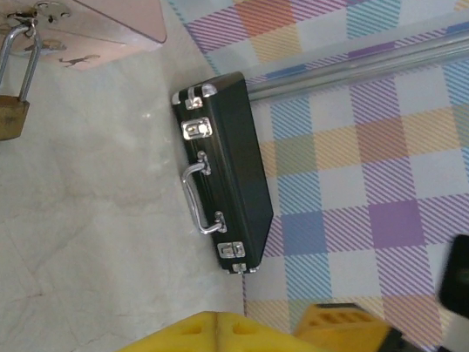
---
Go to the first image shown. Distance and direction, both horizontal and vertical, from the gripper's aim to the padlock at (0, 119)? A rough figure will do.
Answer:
Left by 130mm; up by 28mm
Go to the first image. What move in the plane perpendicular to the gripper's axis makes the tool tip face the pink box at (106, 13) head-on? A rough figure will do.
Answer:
Left by 67mm; up by 85mm
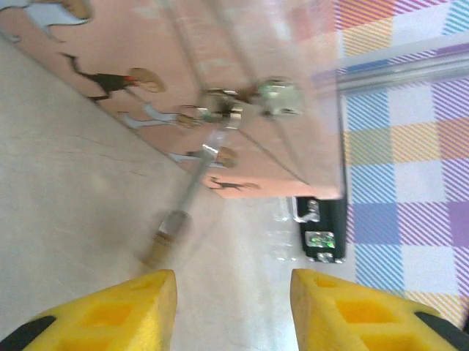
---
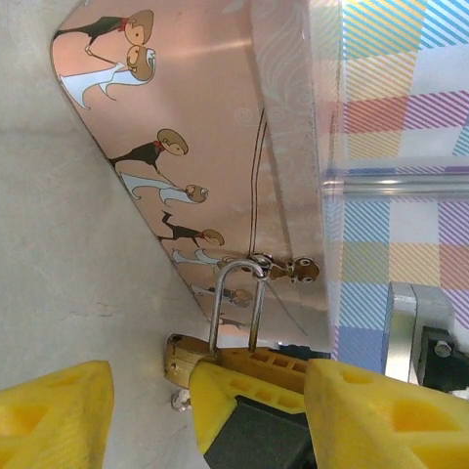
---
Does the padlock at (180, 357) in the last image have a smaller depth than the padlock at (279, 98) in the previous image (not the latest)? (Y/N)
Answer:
N
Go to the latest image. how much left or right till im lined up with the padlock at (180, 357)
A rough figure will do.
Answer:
Left by 14mm
